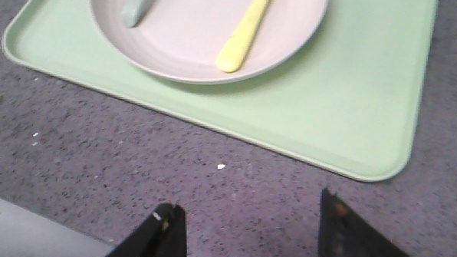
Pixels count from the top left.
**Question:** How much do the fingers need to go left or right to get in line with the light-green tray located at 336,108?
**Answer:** Right 76 mm

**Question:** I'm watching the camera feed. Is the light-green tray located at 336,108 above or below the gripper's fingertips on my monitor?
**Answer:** Above

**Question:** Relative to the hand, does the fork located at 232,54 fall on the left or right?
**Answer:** Left

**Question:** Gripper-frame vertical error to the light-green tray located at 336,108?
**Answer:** Down 31 mm

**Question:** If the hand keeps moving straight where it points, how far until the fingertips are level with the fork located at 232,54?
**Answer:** 247 mm

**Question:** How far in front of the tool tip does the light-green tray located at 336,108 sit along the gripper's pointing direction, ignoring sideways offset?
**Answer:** 215 mm

